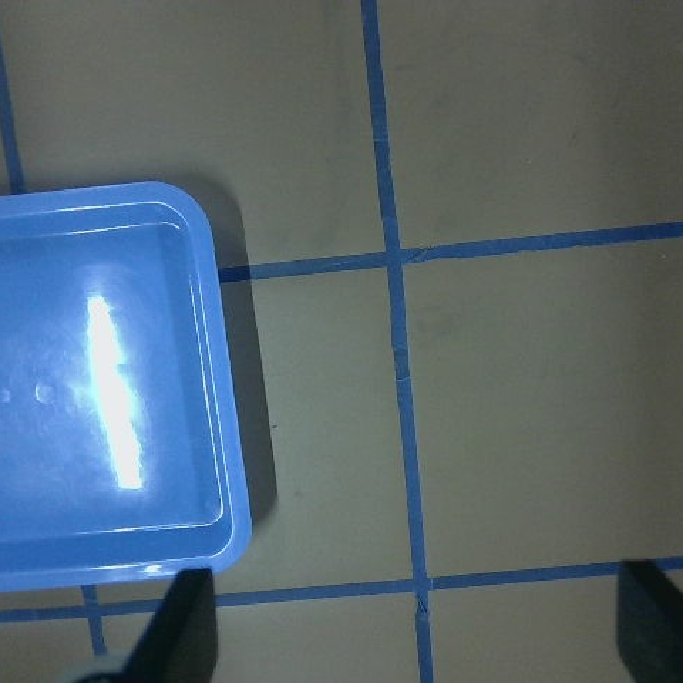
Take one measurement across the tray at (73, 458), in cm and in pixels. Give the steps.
Real size ≈ 26.6 cm
Edge pixels: (45, 192), (79, 583)
Size in pixels = √((79 − 45)² + (583 − 192)²) = 392 px
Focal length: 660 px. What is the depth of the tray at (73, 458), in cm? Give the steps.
Distance from the camera = focal length × real size ÷ size in pixels = 660 × 26.6 ÷ 392 = 44.8 cm
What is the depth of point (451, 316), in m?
0.451
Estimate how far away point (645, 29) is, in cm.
41.7
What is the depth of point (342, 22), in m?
0.418
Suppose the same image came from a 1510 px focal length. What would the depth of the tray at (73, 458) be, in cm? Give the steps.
Distance from the camera = focal length × real size ÷ size in pixels = 1510 × 26.6 ÷ 392 = 102.5 cm
